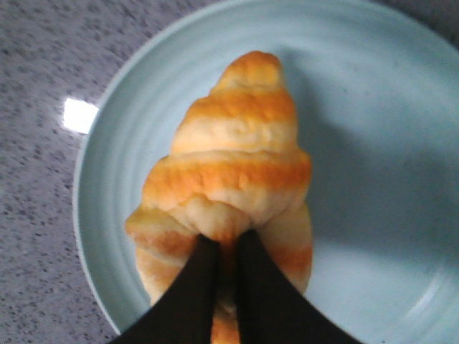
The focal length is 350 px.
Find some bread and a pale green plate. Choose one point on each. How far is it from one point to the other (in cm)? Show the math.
Bread: at (233, 175), depth ≈ 10.6 cm
Pale green plate: at (374, 78), depth ≈ 15.3 cm
Difference in the image plane ≈ 7.3 cm
Depth difference = 15.3 − 10.6 = 4.7 cm
Straight-line distance = √(difference in the image plane² + depth difference²) = √(7.3² + 4.7²) = 8.7 cm
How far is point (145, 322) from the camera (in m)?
0.068
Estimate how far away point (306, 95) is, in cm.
16.3
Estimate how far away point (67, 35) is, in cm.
17.7
